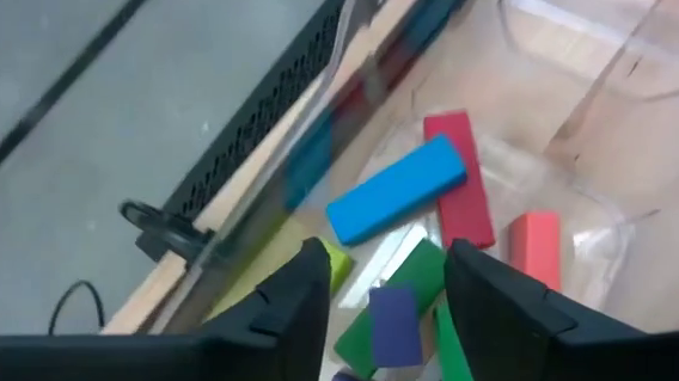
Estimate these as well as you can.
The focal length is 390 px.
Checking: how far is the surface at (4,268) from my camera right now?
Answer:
131.1 centimeters.
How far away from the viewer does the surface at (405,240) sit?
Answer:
21.4 centimeters.
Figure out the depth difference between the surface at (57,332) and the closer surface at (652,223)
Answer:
100.7 centimeters.
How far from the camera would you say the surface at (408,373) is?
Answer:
20.0 centimeters.
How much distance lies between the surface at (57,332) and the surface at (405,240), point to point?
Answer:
140.1 centimeters.
